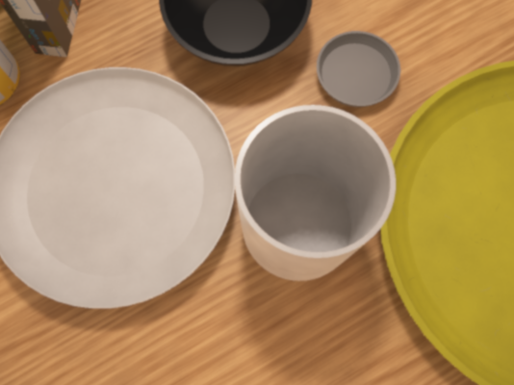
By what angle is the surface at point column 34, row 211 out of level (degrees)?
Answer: roughly 0 deg
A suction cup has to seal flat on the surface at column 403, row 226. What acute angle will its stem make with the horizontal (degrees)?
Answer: roughly 65 deg
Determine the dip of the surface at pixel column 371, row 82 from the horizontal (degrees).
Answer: roughly 0 deg
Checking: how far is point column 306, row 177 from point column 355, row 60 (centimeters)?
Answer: roughly 10.3 centimetres
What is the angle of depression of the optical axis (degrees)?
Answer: roughly 73 deg
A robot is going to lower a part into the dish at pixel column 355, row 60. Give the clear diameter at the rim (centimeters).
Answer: roughly 5.8 centimetres
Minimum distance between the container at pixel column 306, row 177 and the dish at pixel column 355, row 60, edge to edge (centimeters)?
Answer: roughly 5.5 centimetres
